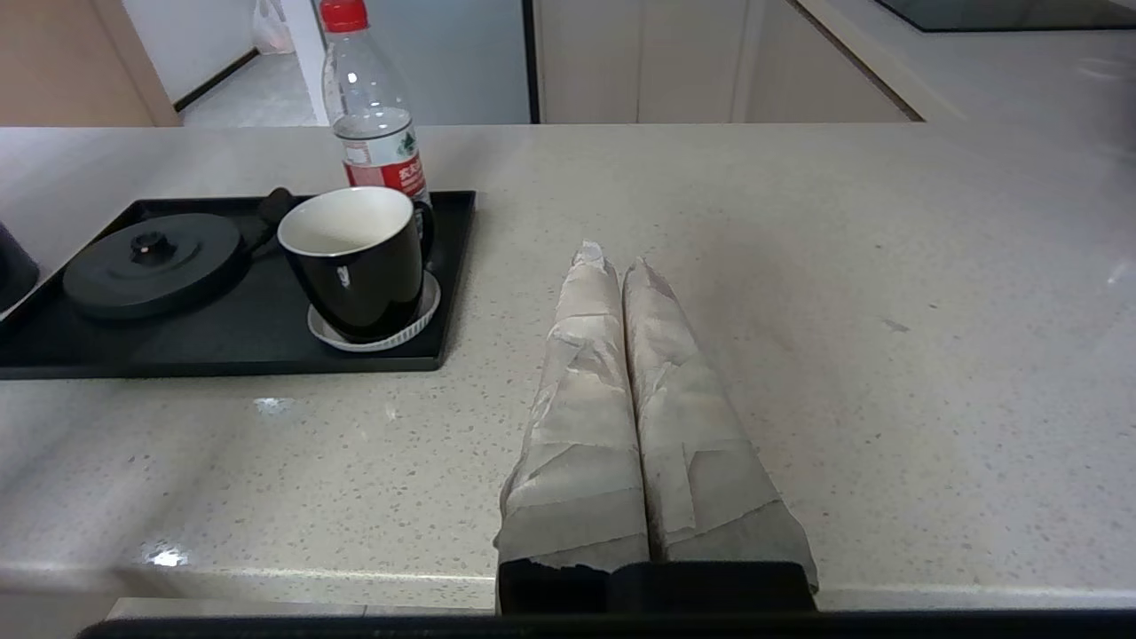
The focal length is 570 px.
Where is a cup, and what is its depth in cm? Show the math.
Position in the image: (325, 236)
Opposite edges: (337, 190), (404, 326)
Span in the image = sqrt((404 - 337)**2 + (326 - 190)**2) = 152 px
Real span ~ 11.2 cm
Distance = focal length * real span / span in the image = 570 * 11.2 / 152 = 42.0 cm
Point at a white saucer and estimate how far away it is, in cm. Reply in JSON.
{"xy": [321, 329], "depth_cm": 43.4}
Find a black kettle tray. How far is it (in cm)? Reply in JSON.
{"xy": [242, 335], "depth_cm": 43.9}
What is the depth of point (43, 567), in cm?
31.5
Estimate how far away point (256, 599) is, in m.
0.316
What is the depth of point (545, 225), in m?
0.541
